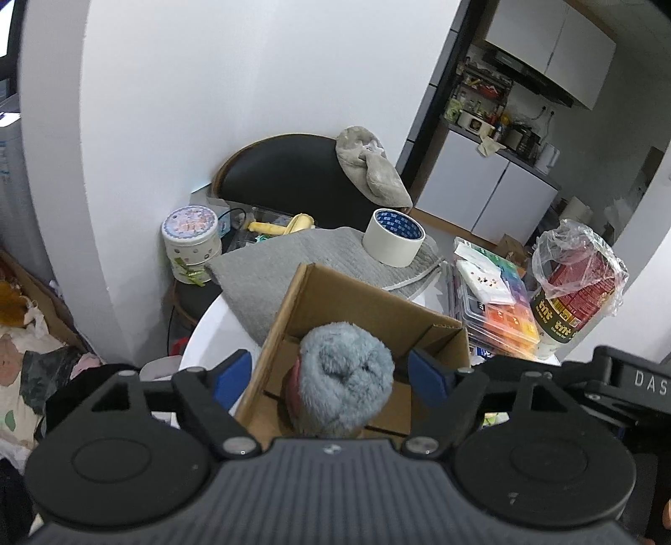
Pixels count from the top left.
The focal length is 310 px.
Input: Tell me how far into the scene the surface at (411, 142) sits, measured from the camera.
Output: 236.0cm
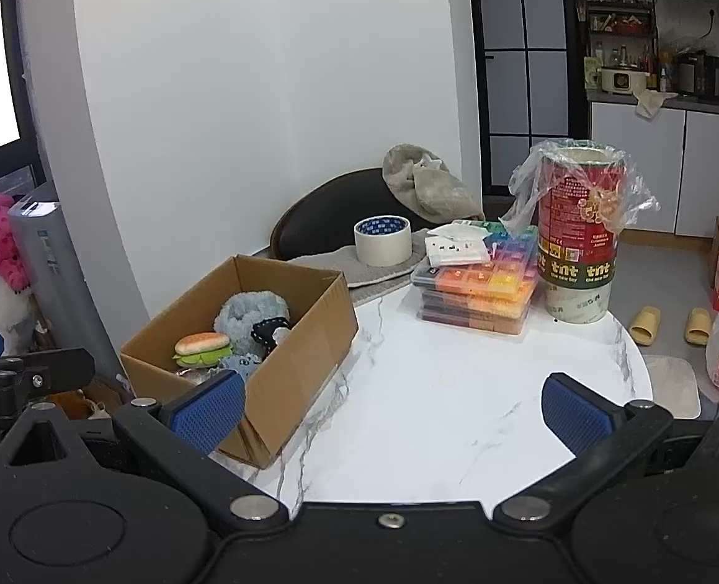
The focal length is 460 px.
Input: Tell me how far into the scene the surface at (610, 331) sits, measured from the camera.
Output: 48.9cm
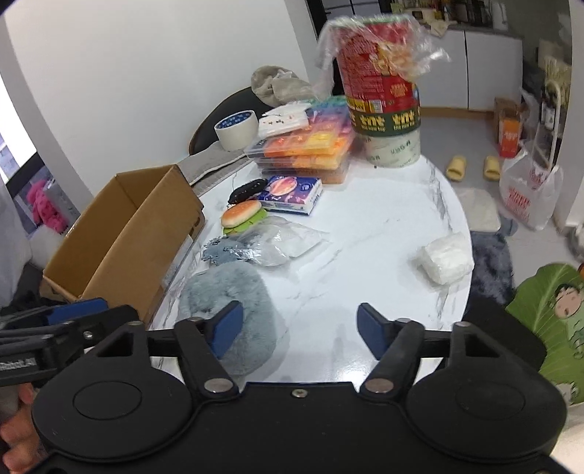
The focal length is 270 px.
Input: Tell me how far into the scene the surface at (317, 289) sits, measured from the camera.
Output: 25.5cm
